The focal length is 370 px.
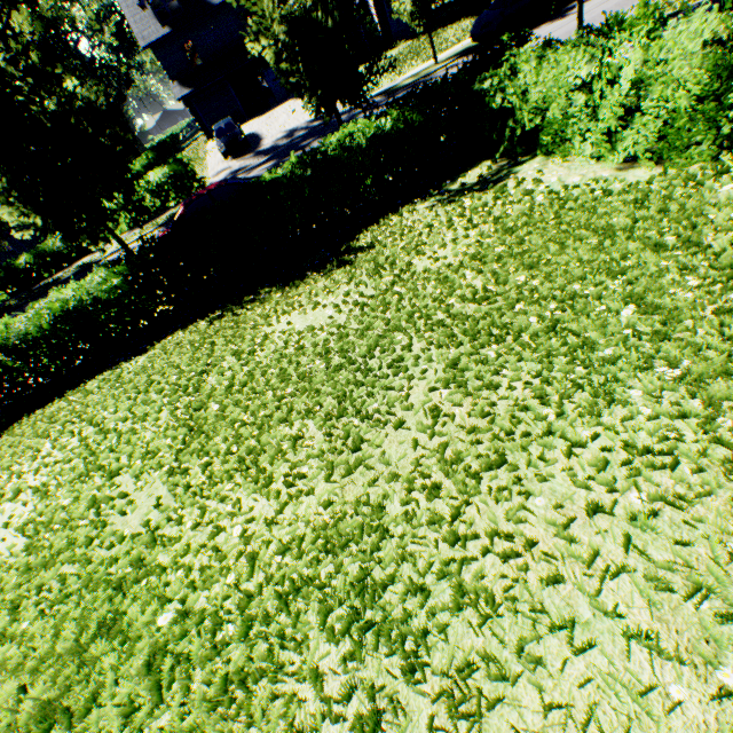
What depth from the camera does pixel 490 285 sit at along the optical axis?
430 cm

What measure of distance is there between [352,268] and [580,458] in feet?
16.8

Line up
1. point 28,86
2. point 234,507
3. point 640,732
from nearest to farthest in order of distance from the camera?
point 640,732, point 234,507, point 28,86

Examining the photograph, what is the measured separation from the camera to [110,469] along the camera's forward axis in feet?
15.6

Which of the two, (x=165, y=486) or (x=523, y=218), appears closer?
(x=165, y=486)

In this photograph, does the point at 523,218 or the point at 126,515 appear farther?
the point at 523,218

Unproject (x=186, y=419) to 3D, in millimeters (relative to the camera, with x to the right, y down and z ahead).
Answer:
(-2405, 710, 4887)

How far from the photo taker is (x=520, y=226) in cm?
501

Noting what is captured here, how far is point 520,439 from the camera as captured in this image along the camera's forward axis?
101 inches

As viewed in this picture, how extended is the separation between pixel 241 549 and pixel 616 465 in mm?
2586

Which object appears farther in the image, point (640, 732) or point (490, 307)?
point (490, 307)

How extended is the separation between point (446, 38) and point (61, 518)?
3162 cm

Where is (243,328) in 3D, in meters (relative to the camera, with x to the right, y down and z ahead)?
(-2.20, -0.68, 6.54)

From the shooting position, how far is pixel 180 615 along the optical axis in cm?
241

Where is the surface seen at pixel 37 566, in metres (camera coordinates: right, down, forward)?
(-3.46, 2.10, 3.86)

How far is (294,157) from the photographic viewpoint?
8.57 m

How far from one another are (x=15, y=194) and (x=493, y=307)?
10637 mm

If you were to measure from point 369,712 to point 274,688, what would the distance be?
1.74ft

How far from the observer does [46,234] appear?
30.9ft

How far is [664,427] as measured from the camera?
2.21 m

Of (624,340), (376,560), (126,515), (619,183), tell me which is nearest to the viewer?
(376,560)

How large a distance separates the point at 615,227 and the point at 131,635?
5.73 m

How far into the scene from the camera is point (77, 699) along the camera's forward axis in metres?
2.21
